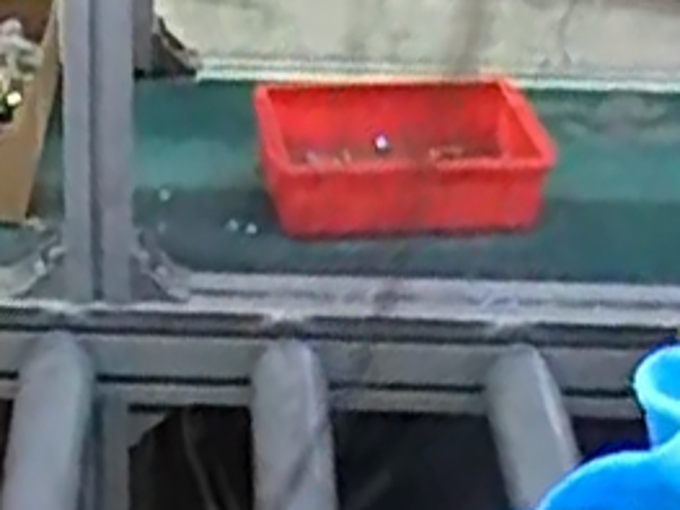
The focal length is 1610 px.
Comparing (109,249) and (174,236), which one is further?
(174,236)

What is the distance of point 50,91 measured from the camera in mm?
1180

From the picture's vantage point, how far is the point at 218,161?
3.799ft

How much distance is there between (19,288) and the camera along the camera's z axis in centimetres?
102.6

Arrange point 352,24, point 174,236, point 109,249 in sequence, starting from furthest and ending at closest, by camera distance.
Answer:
point 352,24
point 174,236
point 109,249

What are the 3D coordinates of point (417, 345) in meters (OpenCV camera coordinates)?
(0.050, 0.059, 1.068)

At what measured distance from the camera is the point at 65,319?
1.034m

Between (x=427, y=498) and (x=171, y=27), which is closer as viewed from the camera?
(x=427, y=498)

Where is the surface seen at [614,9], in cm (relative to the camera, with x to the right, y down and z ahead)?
(24.9, -22.5, 149.0)

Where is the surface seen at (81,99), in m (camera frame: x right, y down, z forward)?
(-0.156, -0.094, 0.966)

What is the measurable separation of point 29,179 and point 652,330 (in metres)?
0.439

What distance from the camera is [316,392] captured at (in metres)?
1.047

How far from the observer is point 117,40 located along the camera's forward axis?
38.99 inches

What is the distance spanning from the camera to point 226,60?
133.7cm

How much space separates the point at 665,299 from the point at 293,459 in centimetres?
28.5

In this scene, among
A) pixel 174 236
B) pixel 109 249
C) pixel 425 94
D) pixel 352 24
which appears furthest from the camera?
pixel 352 24

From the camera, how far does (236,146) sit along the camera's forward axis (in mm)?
1176

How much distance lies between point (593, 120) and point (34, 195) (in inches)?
17.95

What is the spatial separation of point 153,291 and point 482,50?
48.4 cm

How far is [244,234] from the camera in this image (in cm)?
111.3

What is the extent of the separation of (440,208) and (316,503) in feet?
0.780

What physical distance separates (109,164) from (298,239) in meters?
0.155
